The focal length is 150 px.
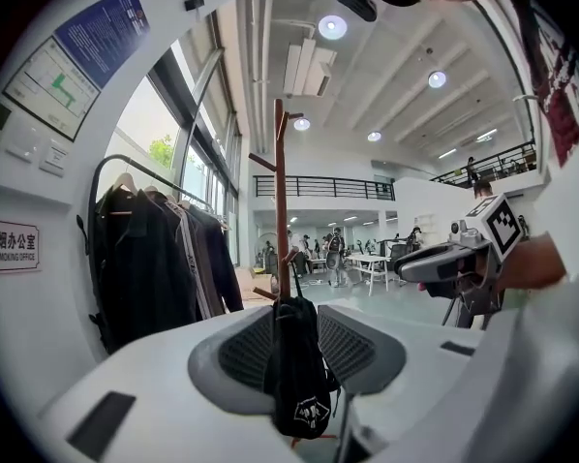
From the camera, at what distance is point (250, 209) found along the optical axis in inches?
164.04

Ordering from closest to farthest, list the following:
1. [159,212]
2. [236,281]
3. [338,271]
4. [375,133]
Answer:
[159,212] → [236,281] → [338,271] → [375,133]

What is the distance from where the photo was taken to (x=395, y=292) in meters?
2.572

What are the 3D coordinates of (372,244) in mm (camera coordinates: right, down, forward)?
(3407, 523, 5513)

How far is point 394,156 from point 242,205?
6671 millimetres

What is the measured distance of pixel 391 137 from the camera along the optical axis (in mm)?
4874

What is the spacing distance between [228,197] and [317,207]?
10.581 ft

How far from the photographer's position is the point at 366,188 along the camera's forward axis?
17.720 ft

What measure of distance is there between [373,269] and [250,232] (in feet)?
10.391

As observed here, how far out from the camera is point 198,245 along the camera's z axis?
62.0cm

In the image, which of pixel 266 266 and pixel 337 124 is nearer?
pixel 266 266

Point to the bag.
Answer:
[295,379]

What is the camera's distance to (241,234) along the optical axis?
12.274 ft

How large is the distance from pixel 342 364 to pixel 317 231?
585.9 cm

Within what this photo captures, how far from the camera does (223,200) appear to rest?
2.748 m

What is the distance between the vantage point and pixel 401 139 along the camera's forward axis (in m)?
4.827

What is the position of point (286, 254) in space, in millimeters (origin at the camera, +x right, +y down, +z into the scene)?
(-10, 64, 406)

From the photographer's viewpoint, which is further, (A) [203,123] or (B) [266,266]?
(B) [266,266]
